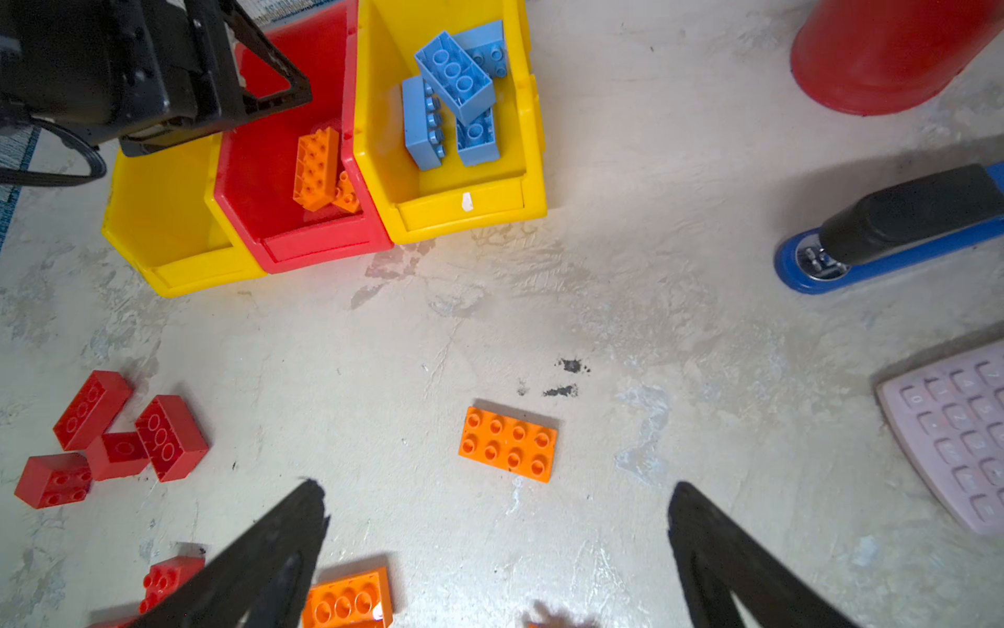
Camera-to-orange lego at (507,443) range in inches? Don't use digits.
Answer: nine inches
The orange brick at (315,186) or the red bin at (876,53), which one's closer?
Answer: the red bin
